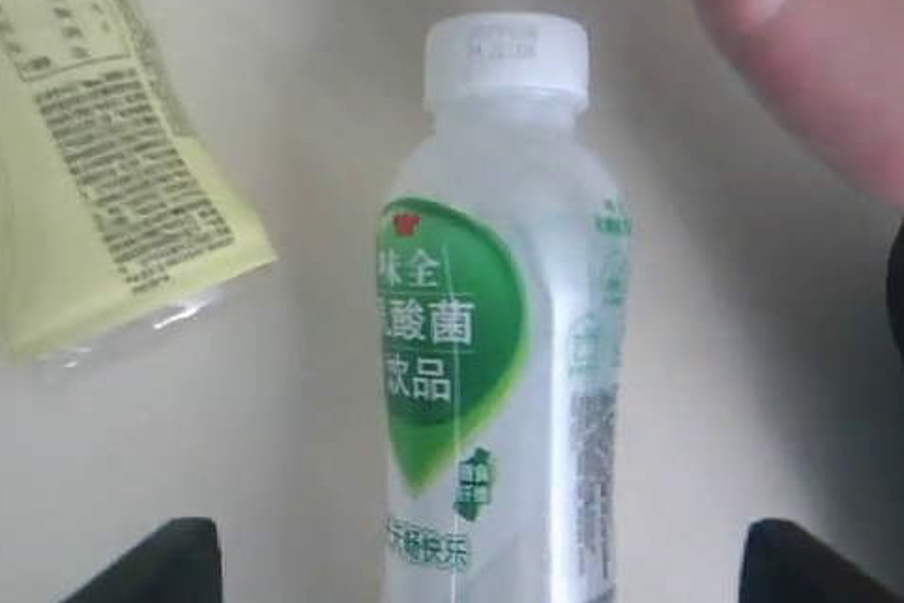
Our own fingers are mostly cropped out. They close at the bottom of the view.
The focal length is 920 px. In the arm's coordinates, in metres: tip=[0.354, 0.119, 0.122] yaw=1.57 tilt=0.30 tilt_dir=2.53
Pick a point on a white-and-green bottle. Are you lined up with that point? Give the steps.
White-and-green bottle: pixel (481, 405)
Where the gripper would land: (405, 429)
Gap right in the image ≈ 0.015 m
Gap up in the image ≈ 0.008 m
Image right, in the arm's axes = (cos(yaw), sin(yaw)) = (cos(1.57), sin(1.57)) = (0.001, 1.000)
Image up, in the arm's axes = (-sin(yaw), cos(yaw)) = (-1.000, 0.001)
Move = gap right × image right + gap up × image up = 0.015 × (0.001, 1.000) + 0.008 × (-1.000, 0.001) = (-0.008, 0.015) m
New position = tip + move = (0.354, 0.119) + (-0.008, 0.015) = (0.346, 0.134) m
Distance to move = √((-0.008)² + 0.015²) = 0.017 m
Lined up (within 0.02 m)? 0.017 < 0.02, so yes
